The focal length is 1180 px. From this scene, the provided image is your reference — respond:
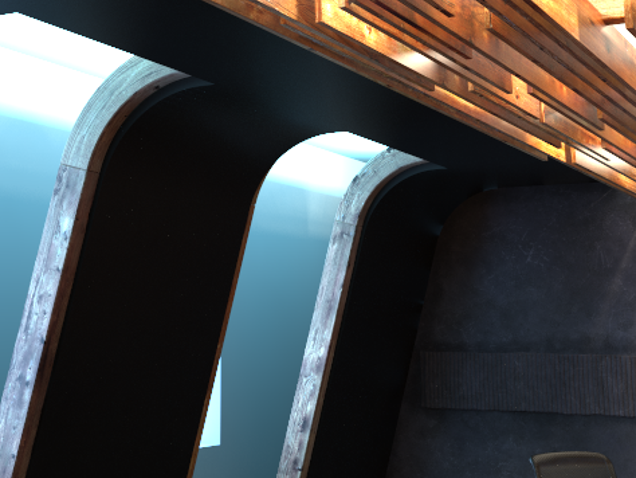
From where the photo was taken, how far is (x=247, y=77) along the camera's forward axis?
5439mm

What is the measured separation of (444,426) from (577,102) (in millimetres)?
4839

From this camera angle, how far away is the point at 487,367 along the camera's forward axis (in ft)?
32.6

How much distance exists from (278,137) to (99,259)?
1.43 m

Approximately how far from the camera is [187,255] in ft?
22.0

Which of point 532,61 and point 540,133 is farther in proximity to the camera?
point 540,133

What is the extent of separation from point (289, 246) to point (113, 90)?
4.78 meters

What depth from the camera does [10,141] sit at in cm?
700

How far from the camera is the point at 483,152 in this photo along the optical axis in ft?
25.7

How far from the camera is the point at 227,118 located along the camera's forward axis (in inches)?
247

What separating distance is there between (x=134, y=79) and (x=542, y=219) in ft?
16.4

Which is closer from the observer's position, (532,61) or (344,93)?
(532,61)

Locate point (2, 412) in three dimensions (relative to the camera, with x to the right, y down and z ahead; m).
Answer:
(-1.56, 0.85, 5.85)

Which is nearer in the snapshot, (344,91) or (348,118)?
(344,91)

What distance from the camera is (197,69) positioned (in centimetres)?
525

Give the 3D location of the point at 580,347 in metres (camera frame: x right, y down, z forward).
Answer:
(2.02, 0.81, 9.66)

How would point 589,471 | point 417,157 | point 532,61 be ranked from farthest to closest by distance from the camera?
point 417,157
point 589,471
point 532,61

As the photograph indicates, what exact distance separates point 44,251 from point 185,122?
985 mm

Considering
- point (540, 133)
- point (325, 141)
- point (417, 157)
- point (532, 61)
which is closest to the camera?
point (532, 61)

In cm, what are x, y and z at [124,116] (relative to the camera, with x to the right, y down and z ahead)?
(-96, -60, 577)

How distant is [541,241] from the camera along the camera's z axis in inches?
387

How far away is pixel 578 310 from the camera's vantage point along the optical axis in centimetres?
968

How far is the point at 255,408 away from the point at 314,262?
1657 millimetres
